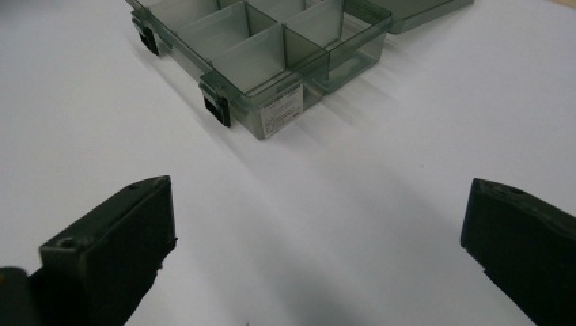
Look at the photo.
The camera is 15.8 centimeters above the table.
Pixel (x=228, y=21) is 3.3 centimeters above the table.
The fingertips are 6.2 centimeters off the table.
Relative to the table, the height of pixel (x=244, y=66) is 2.6 centimeters.
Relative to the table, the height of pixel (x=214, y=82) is 3.6 centimeters.
